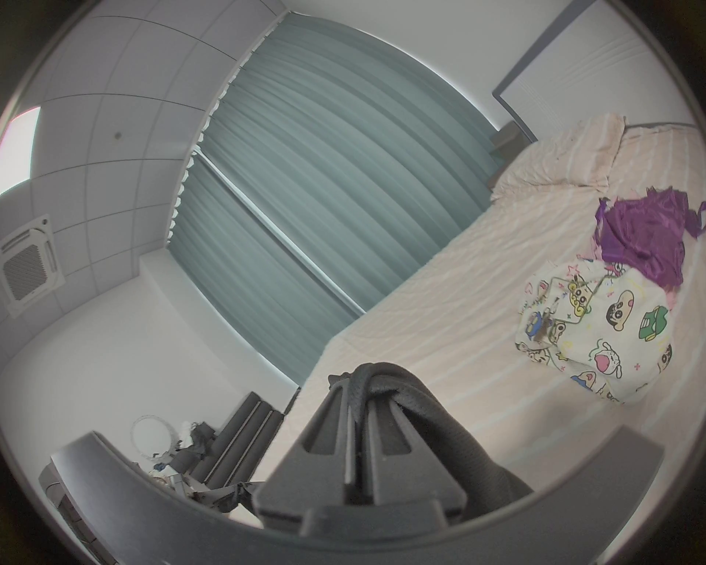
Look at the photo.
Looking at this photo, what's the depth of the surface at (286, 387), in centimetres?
Looks like 227.2 centimetres.
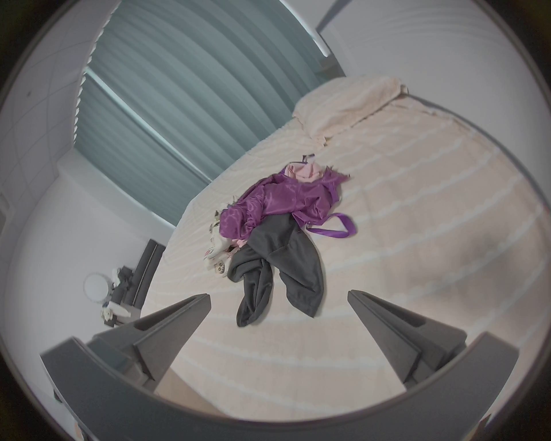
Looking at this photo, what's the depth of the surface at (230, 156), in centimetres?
Looks like 157.2 centimetres.
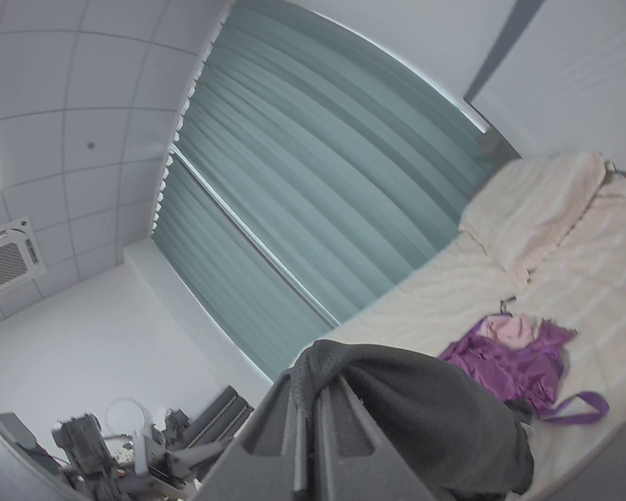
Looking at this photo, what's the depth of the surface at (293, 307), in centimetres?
Looks like 217.0 centimetres.
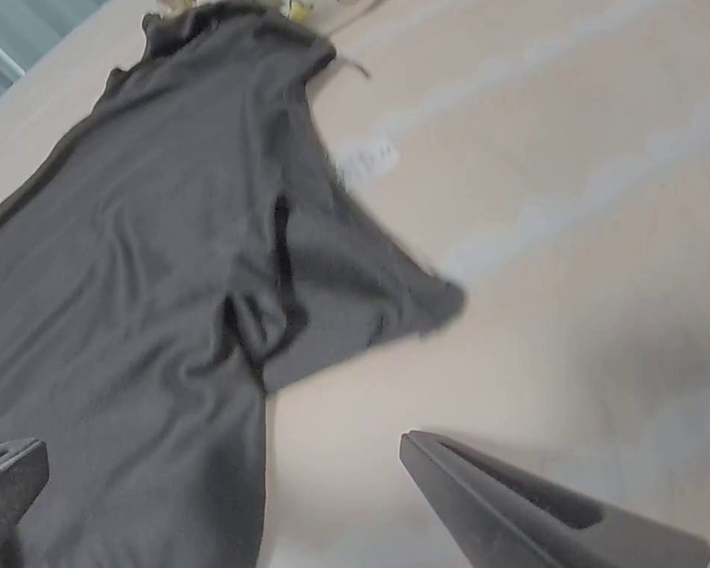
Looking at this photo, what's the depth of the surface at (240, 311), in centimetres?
Looks like 14.9 centimetres.
